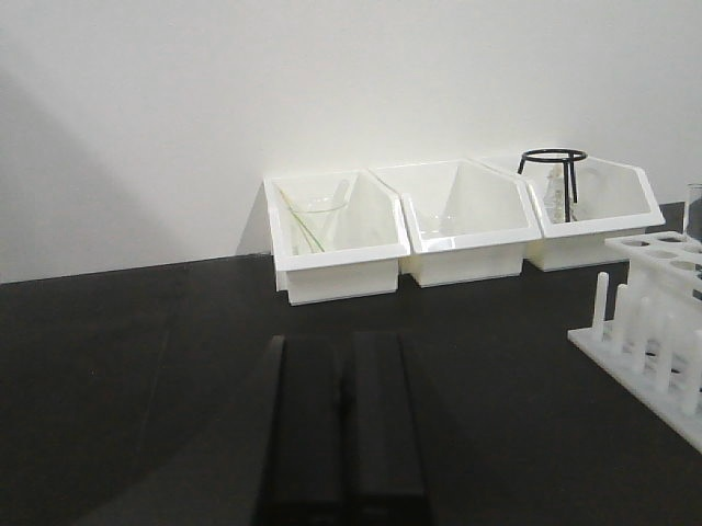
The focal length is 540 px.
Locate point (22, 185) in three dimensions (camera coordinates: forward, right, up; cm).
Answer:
(73.6, -42.7, 7.4)

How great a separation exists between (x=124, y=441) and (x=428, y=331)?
29.5 centimetres

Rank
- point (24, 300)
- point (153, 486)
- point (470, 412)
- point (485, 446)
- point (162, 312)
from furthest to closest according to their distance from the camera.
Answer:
point (24, 300) → point (162, 312) → point (470, 412) → point (485, 446) → point (153, 486)

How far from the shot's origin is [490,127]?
831mm

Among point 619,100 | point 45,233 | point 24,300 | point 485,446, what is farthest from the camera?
point 619,100

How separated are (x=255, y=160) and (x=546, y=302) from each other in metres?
0.437

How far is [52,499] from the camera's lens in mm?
366

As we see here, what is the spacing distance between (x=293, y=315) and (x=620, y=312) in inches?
12.83

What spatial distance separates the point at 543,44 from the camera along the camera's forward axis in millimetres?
804

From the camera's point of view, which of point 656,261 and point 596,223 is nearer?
point 656,261

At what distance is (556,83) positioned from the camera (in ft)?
2.713

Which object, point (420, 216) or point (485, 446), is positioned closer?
point (485, 446)

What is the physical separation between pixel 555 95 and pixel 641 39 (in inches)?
6.05

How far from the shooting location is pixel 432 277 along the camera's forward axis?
652 millimetres

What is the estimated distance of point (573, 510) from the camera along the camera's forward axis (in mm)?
329

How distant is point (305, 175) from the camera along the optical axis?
798 mm

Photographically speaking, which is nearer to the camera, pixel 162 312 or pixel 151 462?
pixel 151 462

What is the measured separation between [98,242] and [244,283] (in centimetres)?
23.7

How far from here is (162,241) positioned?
2.608ft

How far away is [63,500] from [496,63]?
744mm

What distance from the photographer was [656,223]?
655mm

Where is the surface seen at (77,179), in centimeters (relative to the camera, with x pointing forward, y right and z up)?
(74.7, -35.8, 8.4)

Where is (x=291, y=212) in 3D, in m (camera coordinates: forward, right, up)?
(0.664, -0.058, 0.035)
